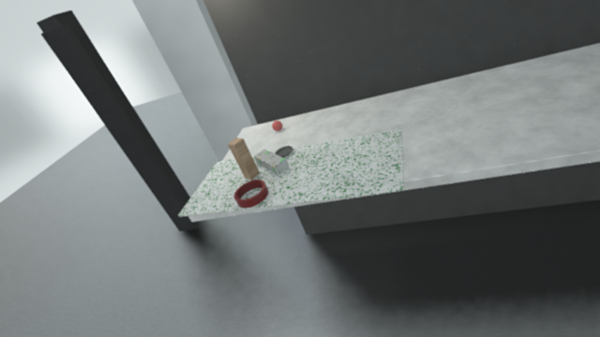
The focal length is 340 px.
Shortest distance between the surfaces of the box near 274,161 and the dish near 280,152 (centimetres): 0.9
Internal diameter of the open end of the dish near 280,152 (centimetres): 5.5
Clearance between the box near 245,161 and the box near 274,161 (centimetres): 2.5
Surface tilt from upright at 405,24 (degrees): 0
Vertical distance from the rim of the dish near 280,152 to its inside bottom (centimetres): 0.8
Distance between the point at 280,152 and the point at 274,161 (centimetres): 10.2
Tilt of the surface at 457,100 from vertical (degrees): 90
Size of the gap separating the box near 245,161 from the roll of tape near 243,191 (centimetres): 4.2
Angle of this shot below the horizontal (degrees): 30
